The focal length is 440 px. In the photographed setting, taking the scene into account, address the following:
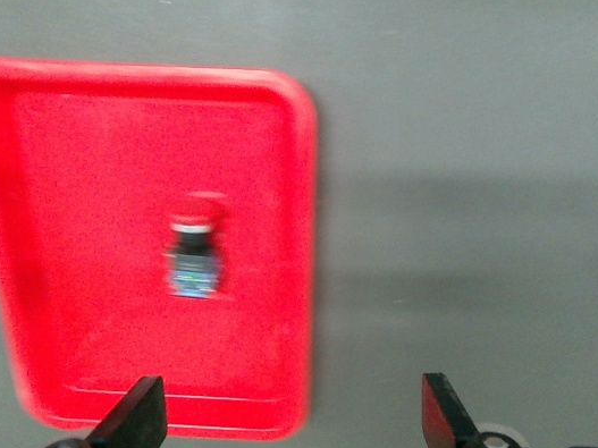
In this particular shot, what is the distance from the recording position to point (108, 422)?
122 millimetres

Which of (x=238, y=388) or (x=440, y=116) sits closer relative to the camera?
(x=440, y=116)

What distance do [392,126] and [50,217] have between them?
11.89 inches

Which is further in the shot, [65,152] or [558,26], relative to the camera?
[65,152]

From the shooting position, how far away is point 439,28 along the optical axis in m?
0.324

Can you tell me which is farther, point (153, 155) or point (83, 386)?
point (83, 386)

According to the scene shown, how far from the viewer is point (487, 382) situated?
413mm

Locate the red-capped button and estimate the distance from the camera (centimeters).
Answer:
(193, 258), 36.2 centimeters

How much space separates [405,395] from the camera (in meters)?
0.424

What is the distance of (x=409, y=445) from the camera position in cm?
44.2

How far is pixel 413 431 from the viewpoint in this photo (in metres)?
0.437

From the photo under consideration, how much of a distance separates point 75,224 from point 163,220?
0.259 ft

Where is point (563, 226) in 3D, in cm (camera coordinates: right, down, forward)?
(22.5, 0.2, 36.1)

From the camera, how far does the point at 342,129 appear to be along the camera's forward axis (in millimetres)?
352

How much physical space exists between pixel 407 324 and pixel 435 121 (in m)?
0.183

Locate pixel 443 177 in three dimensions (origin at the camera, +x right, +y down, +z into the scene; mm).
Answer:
(119, -38, 357)

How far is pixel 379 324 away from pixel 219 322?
0.489 feet

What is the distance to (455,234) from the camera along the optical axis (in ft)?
1.215
